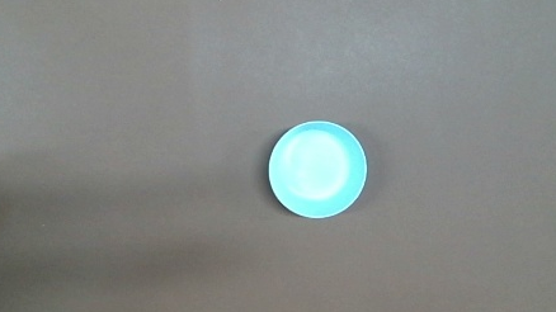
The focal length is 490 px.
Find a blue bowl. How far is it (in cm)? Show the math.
Pixel: (316, 165)
Edge pixels: (269, 169), (366, 169)
Size in the image = 366 - 269 = 97 px
Physical size ~ 12.2 cm
Distance from the camera = focal length * physical size / size in the image = 490 * 12.2 / 97 = 61.6 cm
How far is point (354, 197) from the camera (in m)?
0.62
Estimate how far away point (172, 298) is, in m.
0.67
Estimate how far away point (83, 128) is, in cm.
63.2
